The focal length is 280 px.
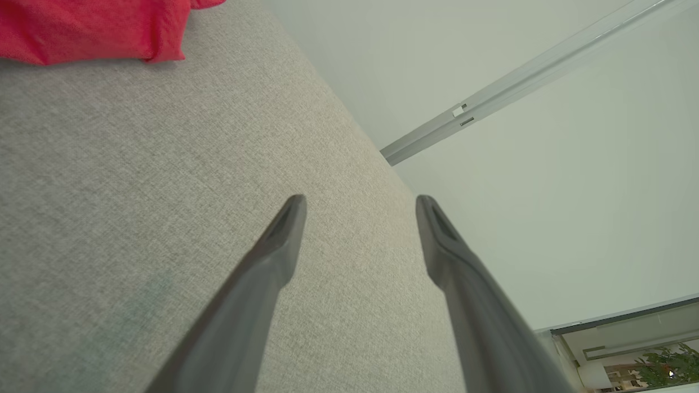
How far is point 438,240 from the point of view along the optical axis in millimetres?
82

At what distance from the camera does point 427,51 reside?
1.990ft

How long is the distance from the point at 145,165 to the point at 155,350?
9.3cm

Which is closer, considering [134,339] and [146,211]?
[134,339]

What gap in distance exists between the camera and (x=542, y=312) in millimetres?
1056

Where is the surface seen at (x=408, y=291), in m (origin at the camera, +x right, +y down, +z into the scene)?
(0.065, 0.104, 0.301)

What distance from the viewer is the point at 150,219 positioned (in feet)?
0.46

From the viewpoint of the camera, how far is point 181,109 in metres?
0.18

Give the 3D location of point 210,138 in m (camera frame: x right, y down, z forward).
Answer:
(-0.094, -0.039, 0.184)

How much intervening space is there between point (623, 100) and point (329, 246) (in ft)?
2.58

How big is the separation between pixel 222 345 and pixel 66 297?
10.2 centimetres

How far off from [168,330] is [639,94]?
0.92 metres

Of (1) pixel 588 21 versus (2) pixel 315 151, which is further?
(1) pixel 588 21

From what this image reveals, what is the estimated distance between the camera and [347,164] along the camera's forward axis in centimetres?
31.7

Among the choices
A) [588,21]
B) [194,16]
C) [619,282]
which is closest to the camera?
[194,16]

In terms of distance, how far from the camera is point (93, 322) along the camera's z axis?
110mm

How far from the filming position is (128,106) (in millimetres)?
151

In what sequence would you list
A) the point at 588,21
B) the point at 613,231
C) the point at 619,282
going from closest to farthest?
the point at 588,21
the point at 613,231
the point at 619,282

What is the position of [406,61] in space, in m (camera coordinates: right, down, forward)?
(0.132, -0.316, 0.626)

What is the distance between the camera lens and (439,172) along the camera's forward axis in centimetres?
79.2

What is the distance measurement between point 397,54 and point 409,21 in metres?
0.07

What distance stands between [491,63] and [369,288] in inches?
23.56

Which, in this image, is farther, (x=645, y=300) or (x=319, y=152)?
(x=645, y=300)
